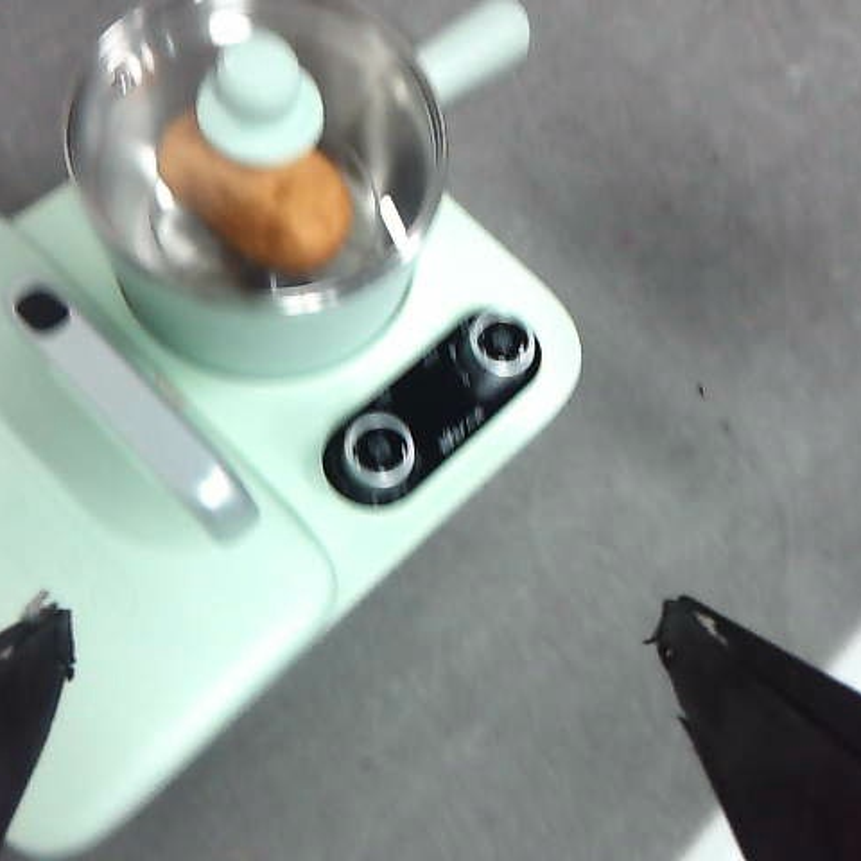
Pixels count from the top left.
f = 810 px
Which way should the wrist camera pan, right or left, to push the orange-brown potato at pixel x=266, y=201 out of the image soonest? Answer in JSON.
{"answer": "right"}

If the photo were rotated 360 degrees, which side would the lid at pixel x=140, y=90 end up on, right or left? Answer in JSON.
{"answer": "left"}

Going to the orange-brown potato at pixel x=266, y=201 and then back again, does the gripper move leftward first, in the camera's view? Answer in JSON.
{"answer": "yes"}

